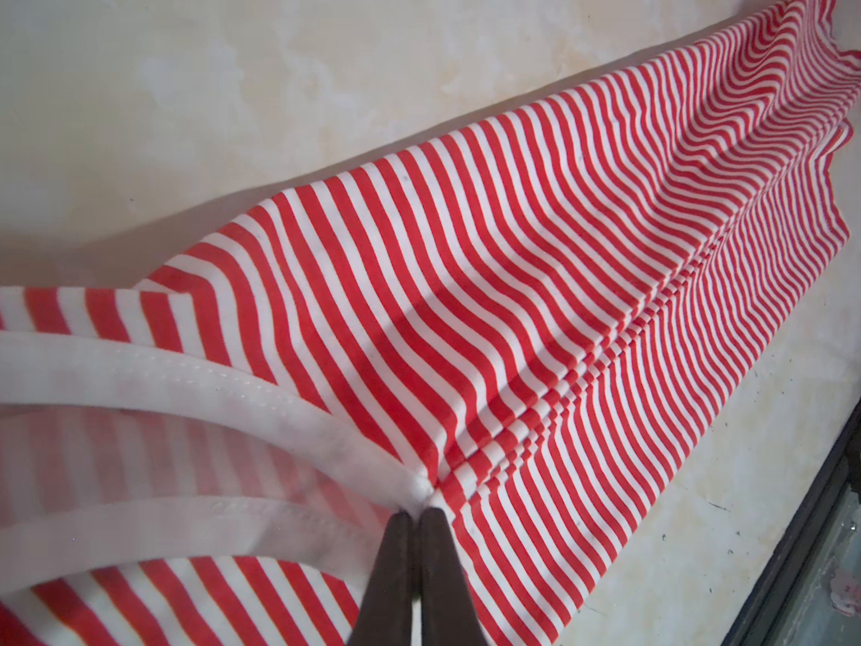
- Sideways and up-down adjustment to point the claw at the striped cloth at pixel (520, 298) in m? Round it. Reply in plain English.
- 0.05 m right and 0.03 m up, roughly.
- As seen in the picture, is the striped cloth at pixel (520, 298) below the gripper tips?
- No.
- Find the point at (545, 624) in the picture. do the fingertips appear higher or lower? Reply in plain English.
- The fingertips are higher in the picture.
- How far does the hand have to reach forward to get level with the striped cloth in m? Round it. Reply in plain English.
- 0.08 m more.
